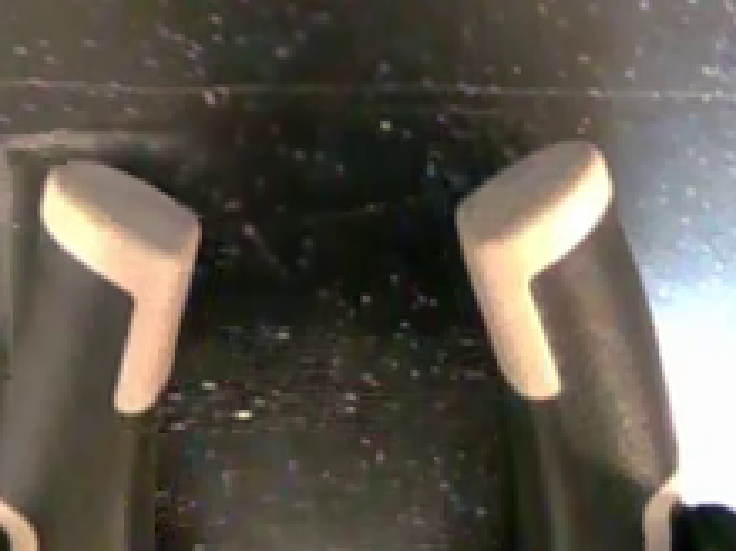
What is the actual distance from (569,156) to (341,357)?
0.03m

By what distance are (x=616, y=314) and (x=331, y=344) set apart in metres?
0.03

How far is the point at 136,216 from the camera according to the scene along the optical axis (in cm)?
8.4

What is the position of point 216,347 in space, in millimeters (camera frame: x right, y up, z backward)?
(-14, -6, -100)

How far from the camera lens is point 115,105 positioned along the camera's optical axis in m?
0.09

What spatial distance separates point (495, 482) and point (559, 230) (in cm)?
3.3

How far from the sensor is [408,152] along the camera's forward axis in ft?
0.32

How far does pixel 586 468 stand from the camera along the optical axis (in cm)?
8.7

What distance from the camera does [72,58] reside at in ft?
0.30

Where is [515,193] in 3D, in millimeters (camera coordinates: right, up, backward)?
(12, 7, -87)

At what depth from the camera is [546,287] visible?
8.3cm

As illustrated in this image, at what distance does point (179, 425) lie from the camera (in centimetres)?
10.2

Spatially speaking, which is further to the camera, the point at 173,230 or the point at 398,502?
the point at 398,502

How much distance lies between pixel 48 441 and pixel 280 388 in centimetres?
2.5

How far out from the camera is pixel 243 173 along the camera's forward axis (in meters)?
0.10

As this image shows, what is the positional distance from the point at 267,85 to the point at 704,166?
0.04 meters

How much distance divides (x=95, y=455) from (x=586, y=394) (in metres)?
0.04

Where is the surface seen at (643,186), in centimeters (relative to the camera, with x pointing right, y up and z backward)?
(2.5, 0.8, -10.1)

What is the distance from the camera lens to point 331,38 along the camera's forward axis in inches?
3.72
